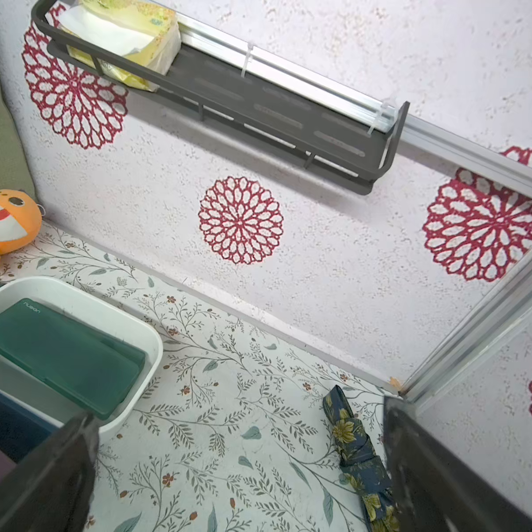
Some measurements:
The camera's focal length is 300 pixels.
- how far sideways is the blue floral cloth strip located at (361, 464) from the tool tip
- right 6.6 in
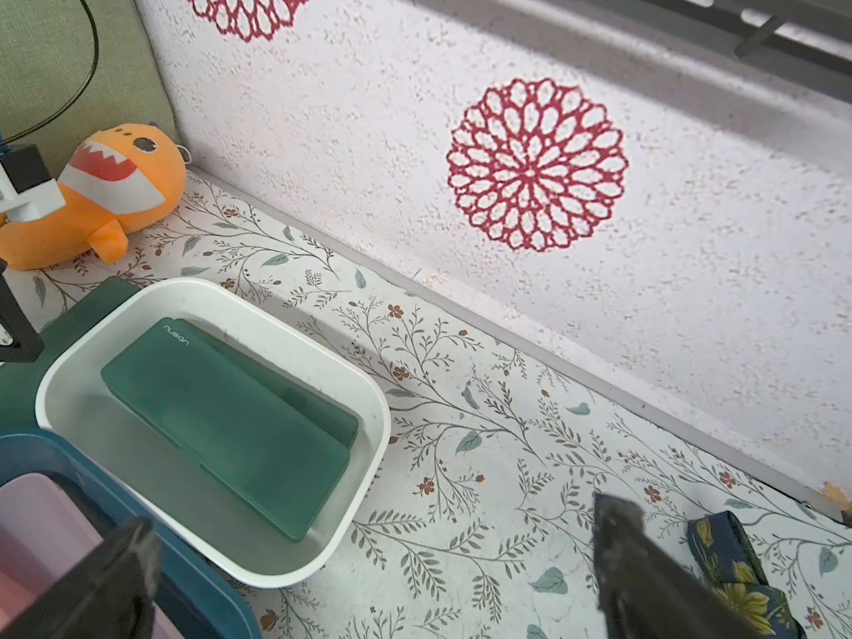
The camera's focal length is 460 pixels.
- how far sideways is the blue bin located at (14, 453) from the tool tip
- left 10.0 in
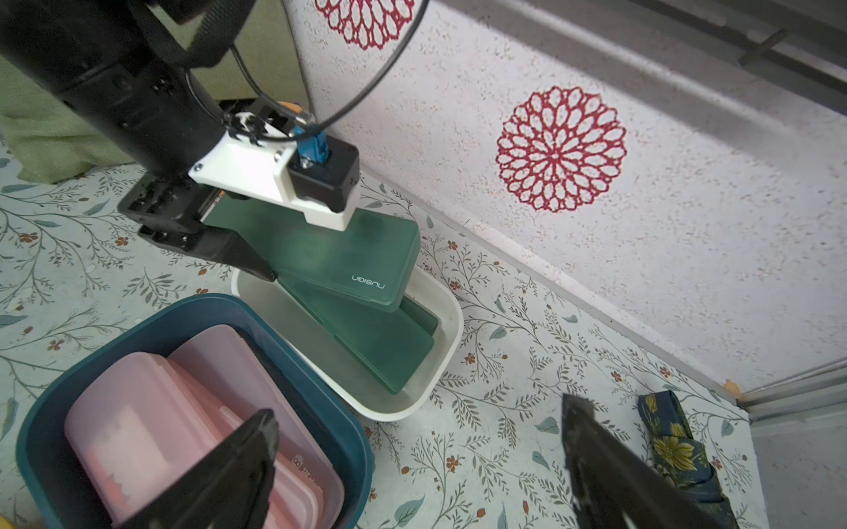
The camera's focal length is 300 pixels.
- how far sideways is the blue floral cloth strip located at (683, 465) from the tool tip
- right 11.6 in
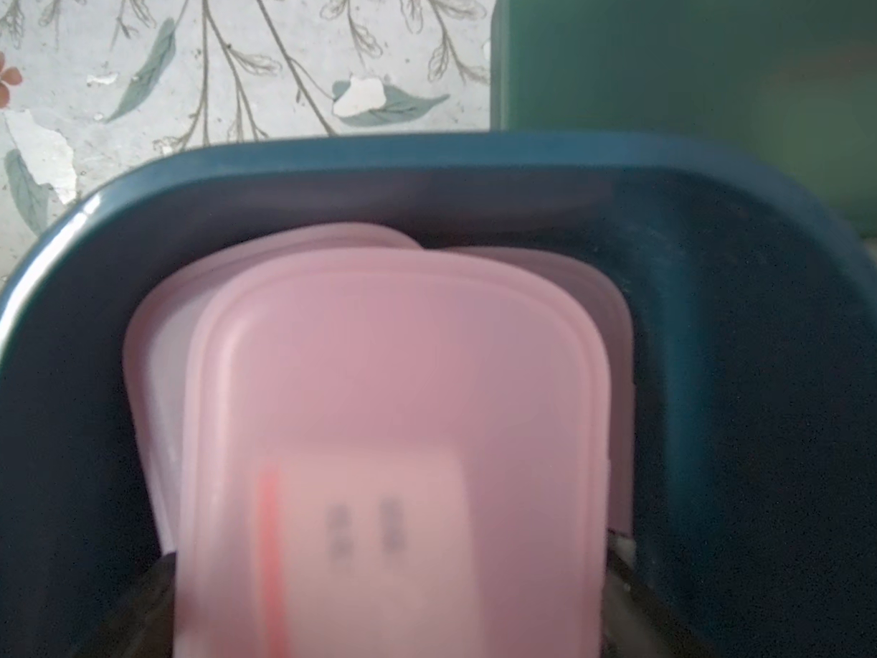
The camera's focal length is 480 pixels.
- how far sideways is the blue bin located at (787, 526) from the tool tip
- right 3.3 in
